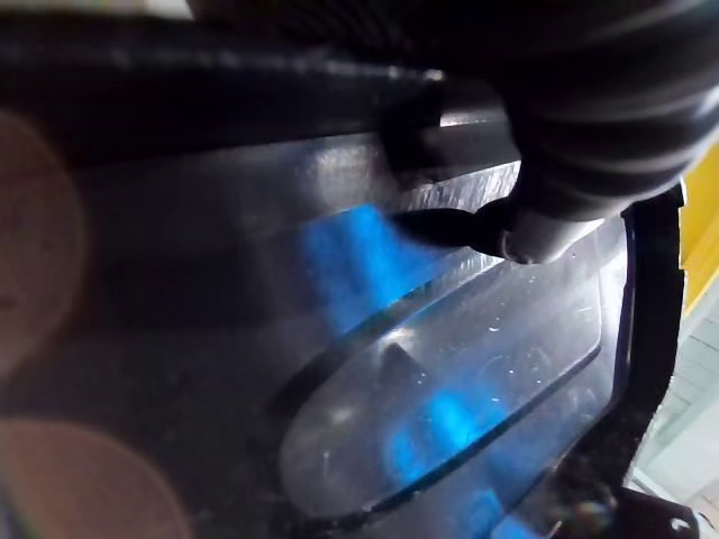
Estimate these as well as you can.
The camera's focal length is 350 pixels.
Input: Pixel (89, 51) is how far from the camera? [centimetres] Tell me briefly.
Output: The scene depth at pixel (89, 51) is 6.0 centimeters.
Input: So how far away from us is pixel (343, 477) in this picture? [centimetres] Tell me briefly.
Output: The camera sees pixel (343, 477) at a depth of 10.7 centimeters.
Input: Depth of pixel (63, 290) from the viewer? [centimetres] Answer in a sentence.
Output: The estimated depth of pixel (63, 290) from the camera is 6.7 centimeters.
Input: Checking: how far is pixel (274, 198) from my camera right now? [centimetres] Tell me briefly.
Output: Pixel (274, 198) is at a depth of 8.2 centimeters.
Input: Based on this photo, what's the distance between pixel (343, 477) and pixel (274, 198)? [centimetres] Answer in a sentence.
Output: The vector from pixel (343, 477) to pixel (274, 198) has a length of 8.4 centimeters.
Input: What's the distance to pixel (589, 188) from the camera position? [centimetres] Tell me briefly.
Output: Along the camera's viewing axis, pixel (589, 188) is 6.8 centimeters out.
